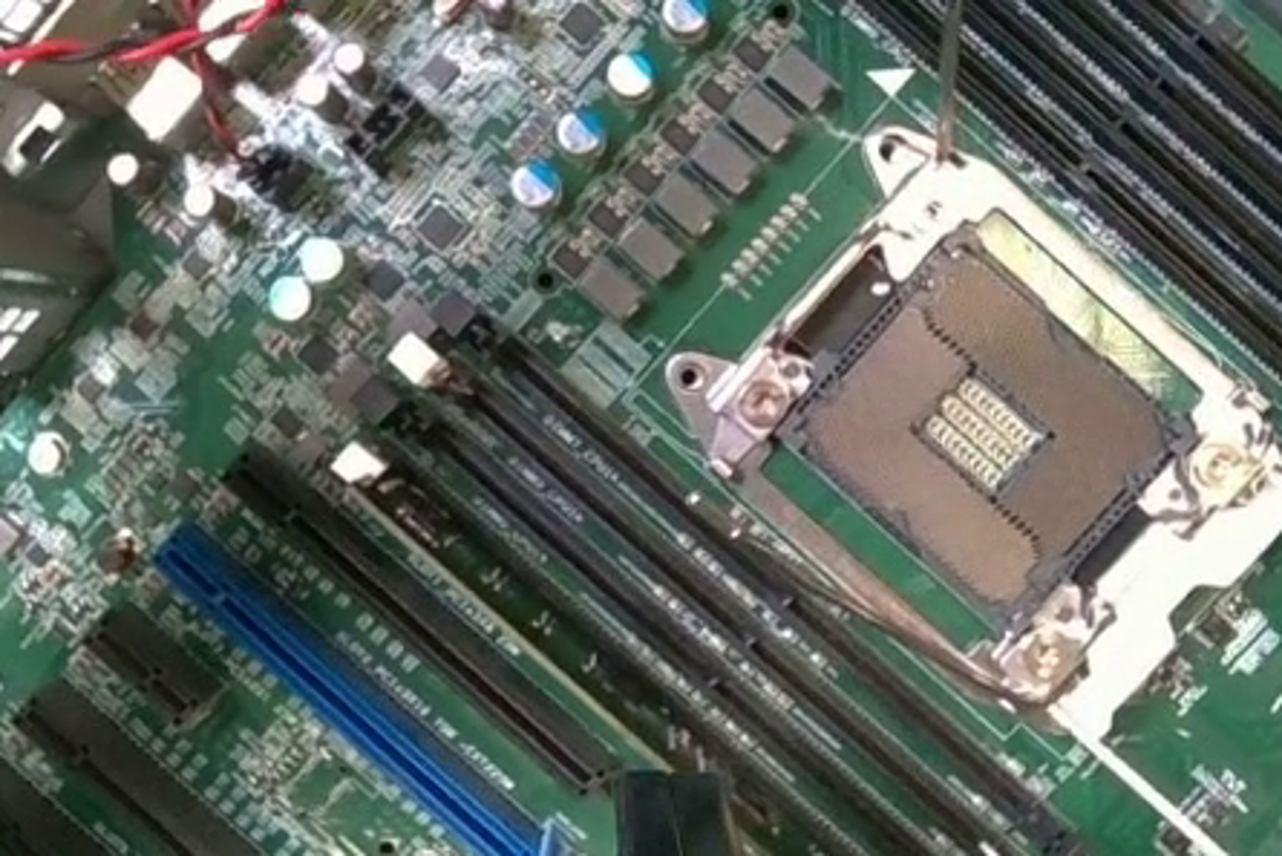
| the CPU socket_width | 6.0 cm |
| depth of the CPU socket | 21.2 cm |
